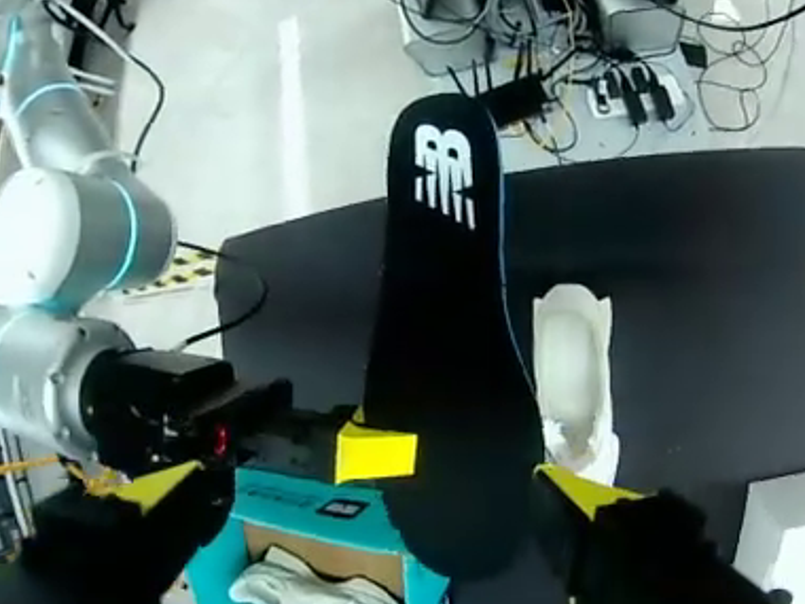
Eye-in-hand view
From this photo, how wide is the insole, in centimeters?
Around 7 centimeters
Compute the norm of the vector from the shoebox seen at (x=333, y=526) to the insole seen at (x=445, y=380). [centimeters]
Around 37 centimeters
